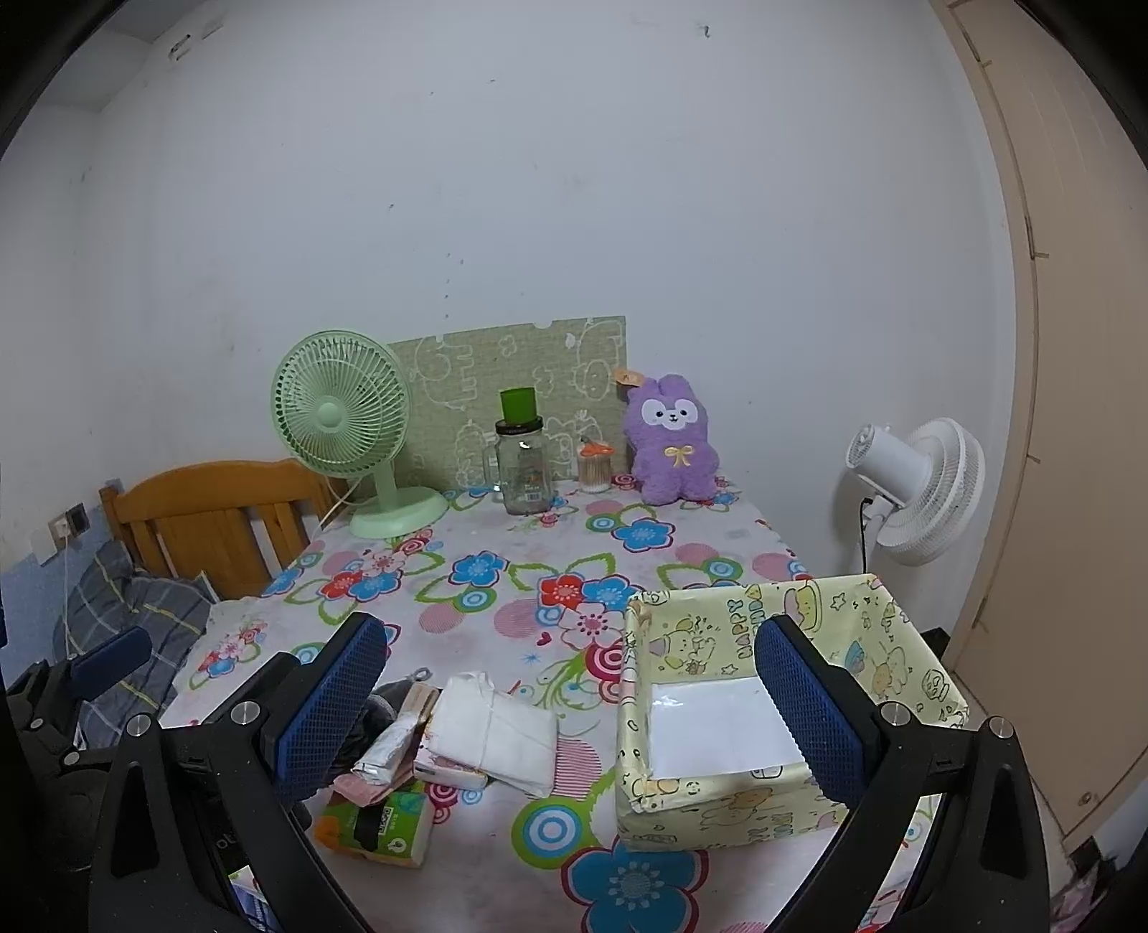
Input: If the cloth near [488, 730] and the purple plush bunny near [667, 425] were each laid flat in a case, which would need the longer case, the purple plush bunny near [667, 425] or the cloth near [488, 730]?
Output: the purple plush bunny
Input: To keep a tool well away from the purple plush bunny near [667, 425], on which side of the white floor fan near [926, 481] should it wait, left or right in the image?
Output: right
